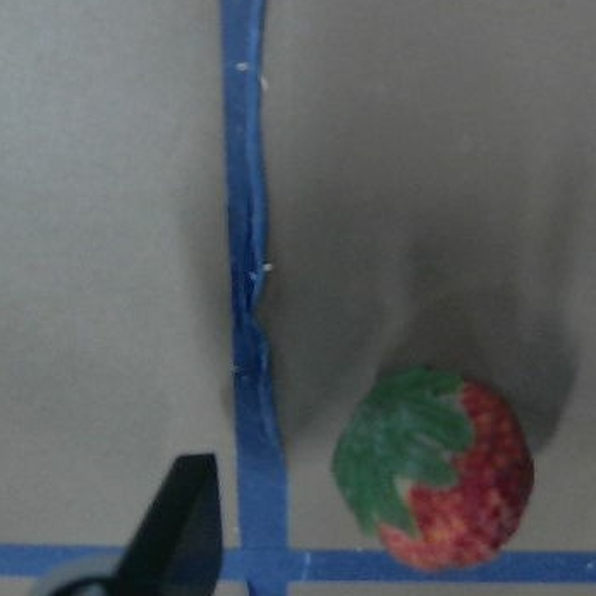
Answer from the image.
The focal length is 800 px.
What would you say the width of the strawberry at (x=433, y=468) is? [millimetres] 31 mm
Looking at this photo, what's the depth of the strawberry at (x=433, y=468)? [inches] 4.9 in
